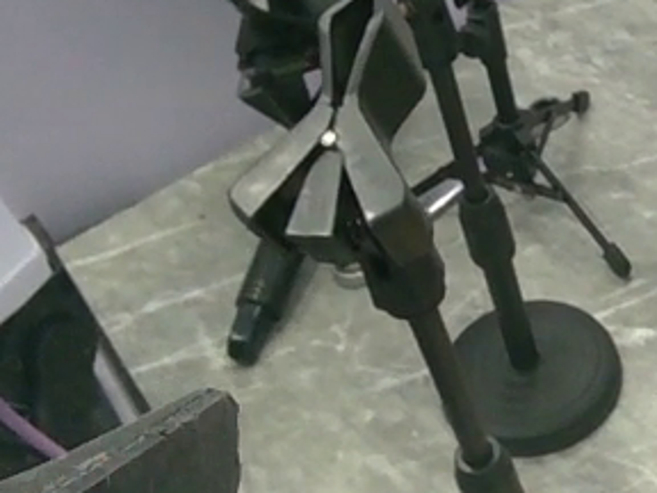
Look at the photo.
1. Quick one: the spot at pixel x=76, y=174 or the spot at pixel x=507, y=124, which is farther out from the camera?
The spot at pixel x=76, y=174 is deeper.
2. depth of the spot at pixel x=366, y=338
Maybe 25.8 in.
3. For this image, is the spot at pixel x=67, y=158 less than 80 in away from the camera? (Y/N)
Y
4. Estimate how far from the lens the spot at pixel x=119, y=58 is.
Maybe 32.9 in.
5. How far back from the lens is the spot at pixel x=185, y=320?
Approximately 28.6 in.
